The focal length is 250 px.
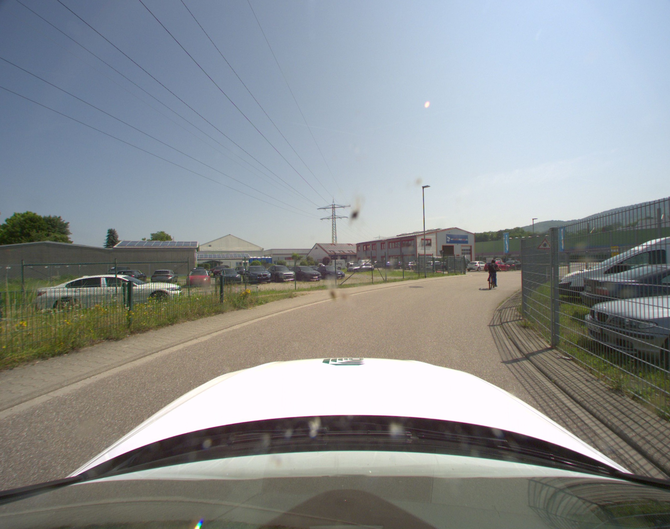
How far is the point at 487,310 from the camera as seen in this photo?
26.0 ft

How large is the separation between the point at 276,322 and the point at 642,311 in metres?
6.13

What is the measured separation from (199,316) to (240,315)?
102 cm

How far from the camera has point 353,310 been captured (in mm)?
7923

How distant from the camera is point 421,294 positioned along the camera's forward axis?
37.5 ft

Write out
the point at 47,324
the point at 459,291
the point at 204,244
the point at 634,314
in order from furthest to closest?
the point at 204,244 → the point at 459,291 → the point at 47,324 → the point at 634,314

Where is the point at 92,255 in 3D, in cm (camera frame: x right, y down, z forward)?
(-3385, -106, 3431)

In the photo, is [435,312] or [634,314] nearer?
[634,314]

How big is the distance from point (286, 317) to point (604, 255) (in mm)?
6282

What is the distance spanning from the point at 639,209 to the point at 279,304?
27.2 feet

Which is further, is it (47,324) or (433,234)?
(433,234)

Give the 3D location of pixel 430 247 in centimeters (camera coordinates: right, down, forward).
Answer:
(1939, -322, 5374)

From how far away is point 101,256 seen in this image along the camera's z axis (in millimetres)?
34746

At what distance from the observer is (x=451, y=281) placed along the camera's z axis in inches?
729

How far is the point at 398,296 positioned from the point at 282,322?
19.6ft

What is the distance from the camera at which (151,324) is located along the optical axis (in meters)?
5.52

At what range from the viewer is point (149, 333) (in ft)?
17.3

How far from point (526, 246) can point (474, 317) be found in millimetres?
2232

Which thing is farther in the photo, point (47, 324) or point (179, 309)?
point (179, 309)

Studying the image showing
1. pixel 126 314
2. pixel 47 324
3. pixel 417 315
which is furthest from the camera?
pixel 417 315

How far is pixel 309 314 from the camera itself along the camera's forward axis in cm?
734

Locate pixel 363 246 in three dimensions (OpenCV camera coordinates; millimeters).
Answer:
(6595, -4384, 68613)

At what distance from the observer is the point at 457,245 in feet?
191
